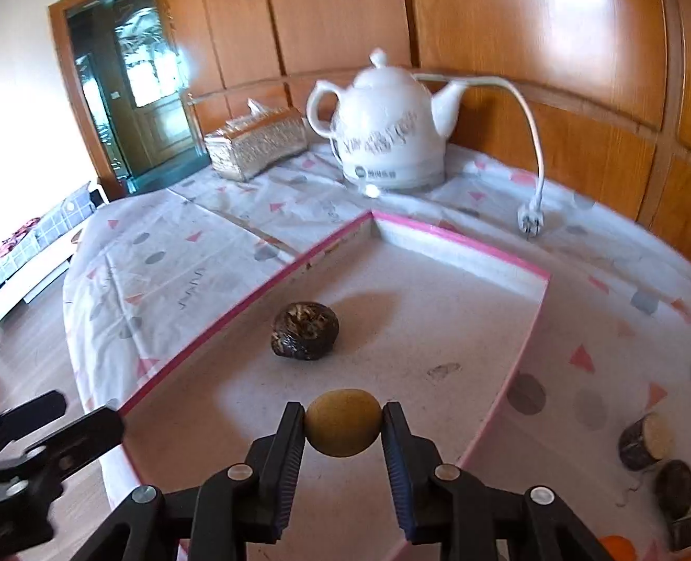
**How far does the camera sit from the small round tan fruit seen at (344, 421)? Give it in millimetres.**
It's 99 mm away.

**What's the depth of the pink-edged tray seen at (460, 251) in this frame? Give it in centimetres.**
Its depth is about 27 cm.

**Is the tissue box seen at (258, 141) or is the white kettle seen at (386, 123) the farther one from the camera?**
The more distant is the tissue box.

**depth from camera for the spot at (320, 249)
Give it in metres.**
Looks like 0.28 m.

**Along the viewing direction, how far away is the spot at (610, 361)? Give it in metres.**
Approximately 0.18 m.

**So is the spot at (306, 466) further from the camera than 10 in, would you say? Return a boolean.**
false

